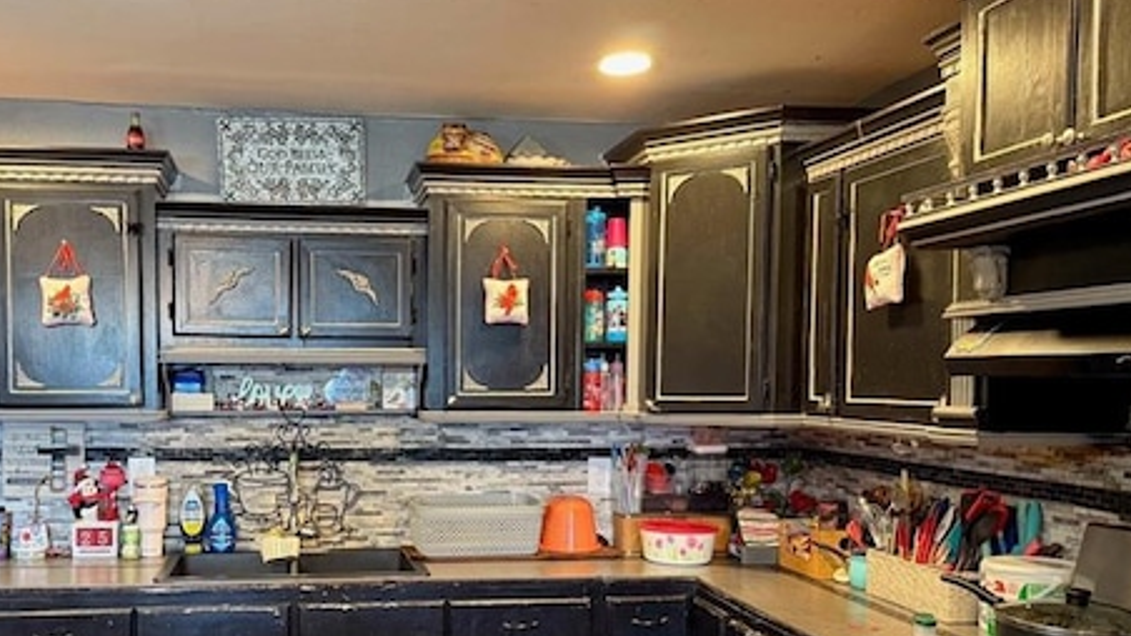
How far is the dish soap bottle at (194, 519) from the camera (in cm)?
359.8
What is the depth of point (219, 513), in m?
3.60
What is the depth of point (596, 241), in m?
3.59
